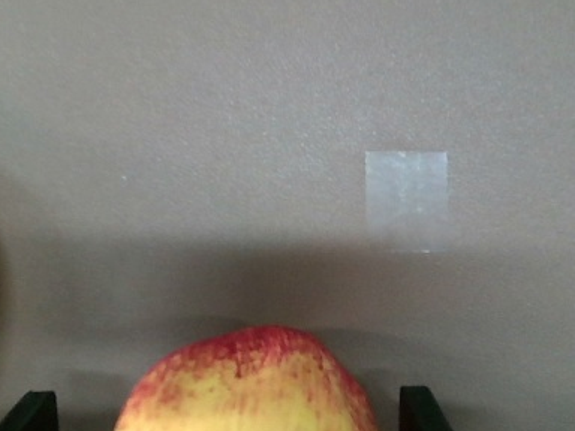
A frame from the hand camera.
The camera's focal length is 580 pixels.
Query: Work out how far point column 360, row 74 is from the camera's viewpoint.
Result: around 16.8 cm
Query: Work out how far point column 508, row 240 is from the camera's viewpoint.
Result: around 16.7 cm
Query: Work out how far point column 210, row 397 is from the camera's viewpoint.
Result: around 12.5 cm
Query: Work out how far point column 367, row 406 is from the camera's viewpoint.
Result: around 14.0 cm
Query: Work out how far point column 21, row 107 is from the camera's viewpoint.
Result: around 17.5 cm
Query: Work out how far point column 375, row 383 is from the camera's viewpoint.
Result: around 17.1 cm
